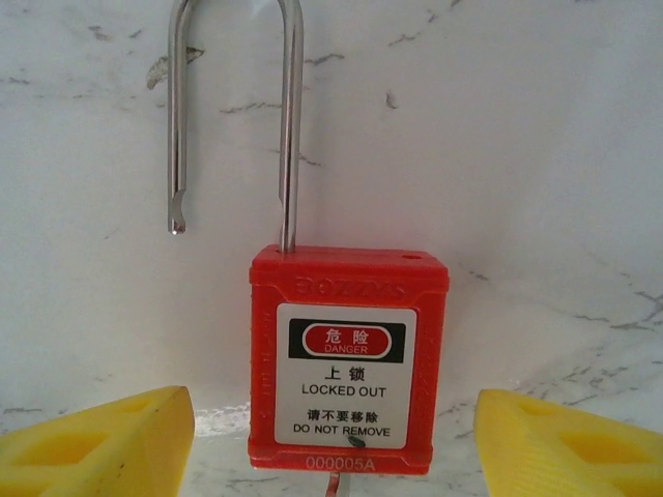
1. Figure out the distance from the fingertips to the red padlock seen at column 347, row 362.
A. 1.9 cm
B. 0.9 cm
A. 1.9 cm
